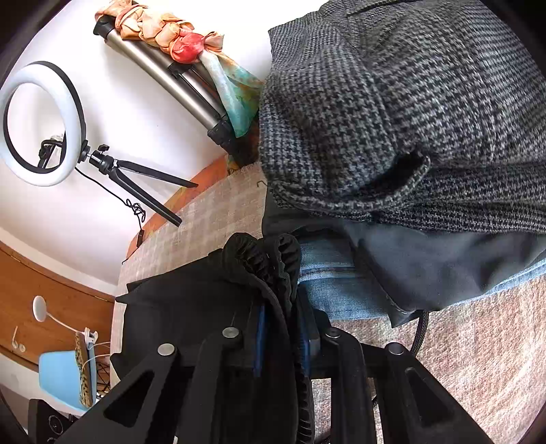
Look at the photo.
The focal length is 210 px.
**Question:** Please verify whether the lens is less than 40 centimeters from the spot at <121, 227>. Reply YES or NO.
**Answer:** NO.

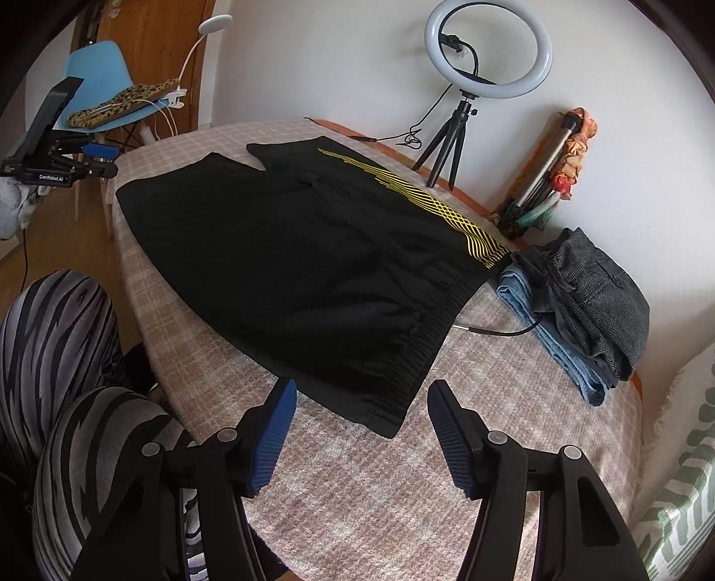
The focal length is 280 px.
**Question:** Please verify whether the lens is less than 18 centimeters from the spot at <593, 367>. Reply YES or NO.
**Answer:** NO.

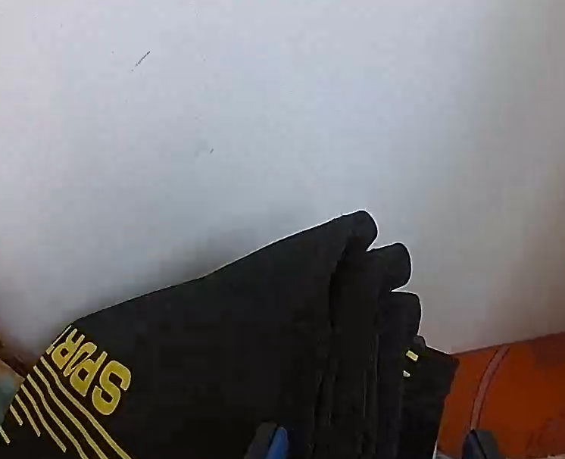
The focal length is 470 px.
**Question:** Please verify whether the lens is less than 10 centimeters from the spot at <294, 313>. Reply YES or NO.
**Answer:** NO.

